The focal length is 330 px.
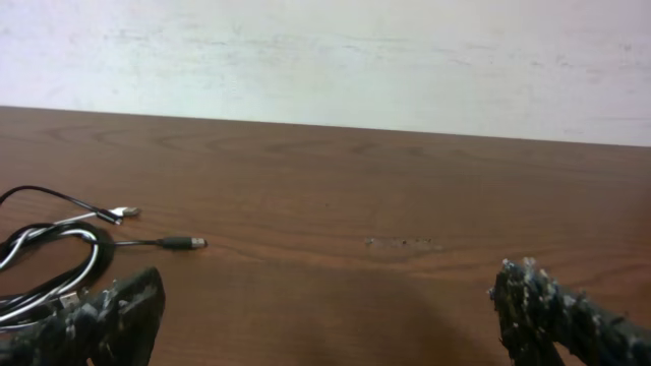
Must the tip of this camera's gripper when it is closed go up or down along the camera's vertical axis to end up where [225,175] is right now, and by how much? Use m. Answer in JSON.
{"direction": "up", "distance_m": 0.043}

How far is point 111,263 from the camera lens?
318 millimetres

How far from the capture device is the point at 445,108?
1.877 feet

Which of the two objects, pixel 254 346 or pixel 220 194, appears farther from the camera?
pixel 220 194

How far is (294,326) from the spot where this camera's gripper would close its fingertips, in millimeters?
192

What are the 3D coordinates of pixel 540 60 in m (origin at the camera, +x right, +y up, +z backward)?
(0.349, 0.193, -0.522)

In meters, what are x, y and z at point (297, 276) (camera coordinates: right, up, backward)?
(-0.024, -0.089, -0.311)

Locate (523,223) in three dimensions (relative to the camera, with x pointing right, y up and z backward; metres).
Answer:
(0.236, -0.049, -0.385)

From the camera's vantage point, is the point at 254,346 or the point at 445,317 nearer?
the point at 254,346

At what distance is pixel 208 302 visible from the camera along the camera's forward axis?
28.4 centimetres

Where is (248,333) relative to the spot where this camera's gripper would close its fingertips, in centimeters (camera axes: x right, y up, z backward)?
(-5.8, -8.6, -16.6)

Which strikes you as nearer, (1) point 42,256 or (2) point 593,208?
(1) point 42,256

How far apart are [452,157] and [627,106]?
0.316 m

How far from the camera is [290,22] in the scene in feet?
1.718

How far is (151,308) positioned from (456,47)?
56.3cm

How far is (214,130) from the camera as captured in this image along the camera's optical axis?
58.7 cm

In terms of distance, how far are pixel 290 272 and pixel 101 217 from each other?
234mm

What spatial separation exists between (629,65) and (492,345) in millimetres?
537

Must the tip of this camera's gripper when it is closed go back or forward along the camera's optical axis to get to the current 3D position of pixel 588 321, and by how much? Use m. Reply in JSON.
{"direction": "back", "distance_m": 0.029}

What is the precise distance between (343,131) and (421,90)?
0.150m

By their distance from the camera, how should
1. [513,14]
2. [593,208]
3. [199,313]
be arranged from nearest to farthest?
[199,313] < [593,208] < [513,14]

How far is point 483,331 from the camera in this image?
26.6cm

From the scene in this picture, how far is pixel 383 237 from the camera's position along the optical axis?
35.9cm

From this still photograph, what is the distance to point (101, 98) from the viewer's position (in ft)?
2.058

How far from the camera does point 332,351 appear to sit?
25.0cm

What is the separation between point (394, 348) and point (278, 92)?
0.458 metres

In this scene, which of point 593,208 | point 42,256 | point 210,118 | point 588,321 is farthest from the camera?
point 210,118
